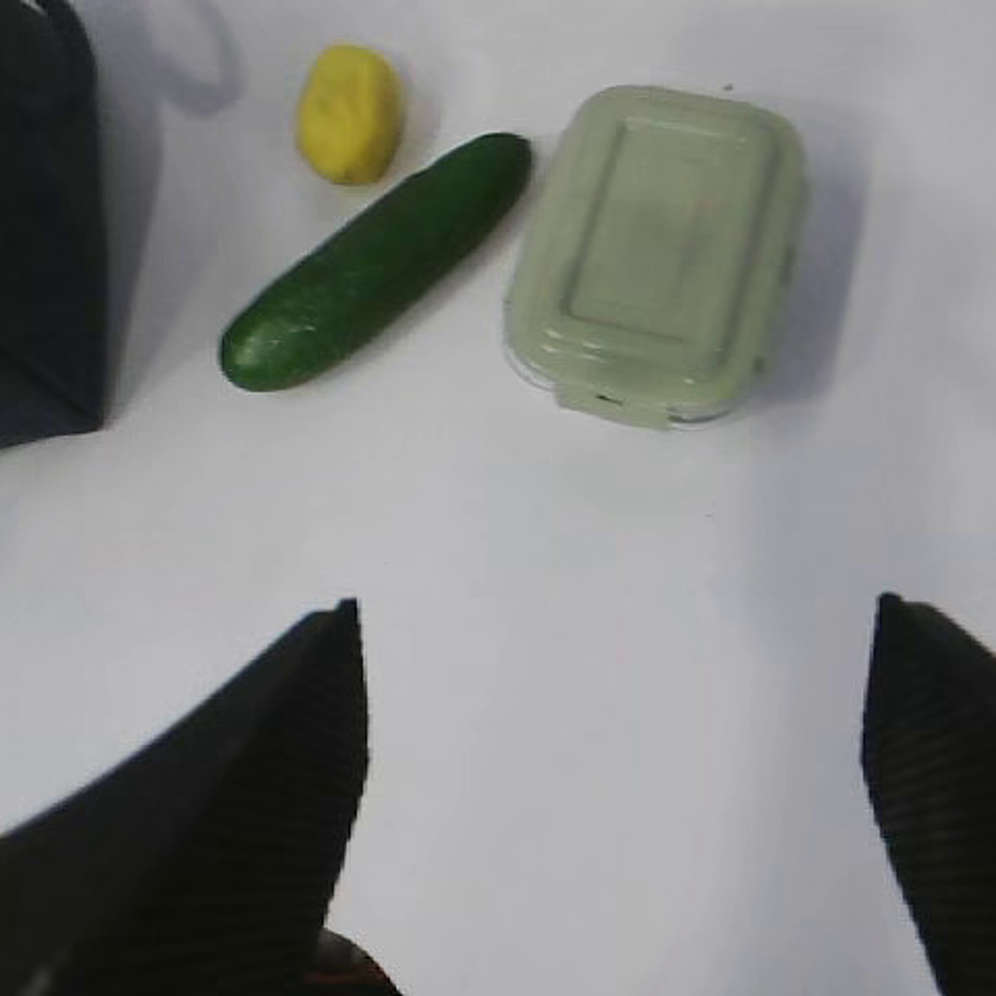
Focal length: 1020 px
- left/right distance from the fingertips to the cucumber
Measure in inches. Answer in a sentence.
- Seen from the wrist camera, the cucumber is offset from the fingertips by 3.7 inches left.
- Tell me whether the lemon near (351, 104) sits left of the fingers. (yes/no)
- Yes.
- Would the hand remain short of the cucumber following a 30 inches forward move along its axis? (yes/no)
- No.
